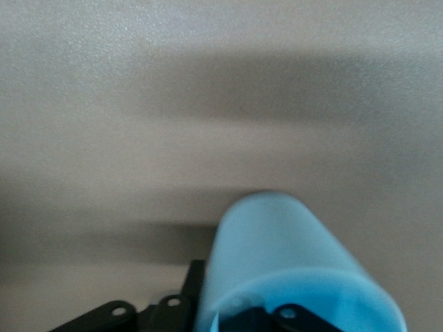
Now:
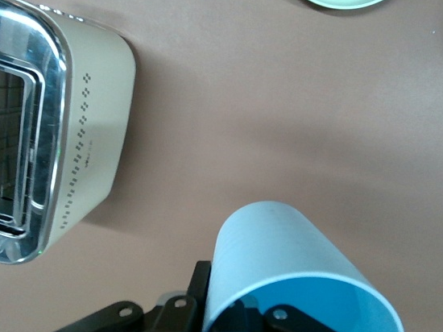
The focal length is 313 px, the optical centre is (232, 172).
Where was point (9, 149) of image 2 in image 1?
out of view
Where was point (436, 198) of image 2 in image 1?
out of view
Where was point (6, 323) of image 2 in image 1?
out of view
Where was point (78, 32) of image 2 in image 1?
out of view
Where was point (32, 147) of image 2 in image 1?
out of view
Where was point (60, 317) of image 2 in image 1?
out of view
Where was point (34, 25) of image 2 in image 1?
out of view
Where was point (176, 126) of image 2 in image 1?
[64, 296]
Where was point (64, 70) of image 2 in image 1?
out of view
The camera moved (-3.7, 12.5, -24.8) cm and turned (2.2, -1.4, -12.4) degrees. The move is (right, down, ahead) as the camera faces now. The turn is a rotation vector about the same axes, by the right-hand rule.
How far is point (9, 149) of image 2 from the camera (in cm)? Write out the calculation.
In image 1: out of view, so can't triangulate
Estimated depth ~ 30.7 cm
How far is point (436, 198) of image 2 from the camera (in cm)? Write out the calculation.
In image 1: out of view, so can't triangulate
Estimated depth ~ 45.3 cm
